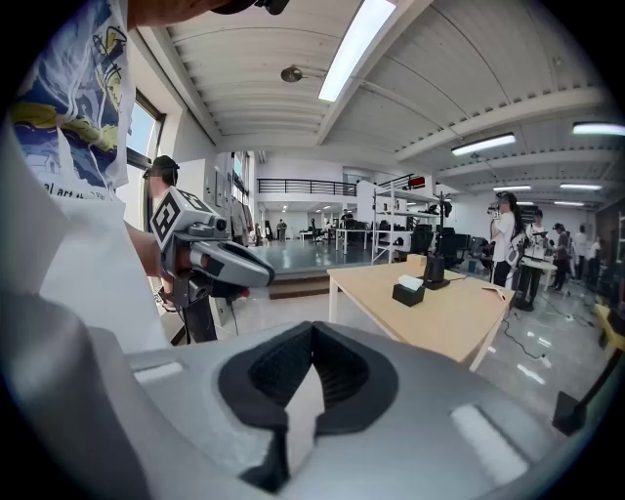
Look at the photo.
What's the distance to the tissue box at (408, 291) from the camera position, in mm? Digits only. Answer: 577
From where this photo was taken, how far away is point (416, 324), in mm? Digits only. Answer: 450
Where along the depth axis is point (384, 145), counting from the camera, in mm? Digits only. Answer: 2618
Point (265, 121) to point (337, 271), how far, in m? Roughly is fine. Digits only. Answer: 2.59
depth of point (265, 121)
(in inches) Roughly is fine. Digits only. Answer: 75
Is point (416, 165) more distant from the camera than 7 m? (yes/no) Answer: no
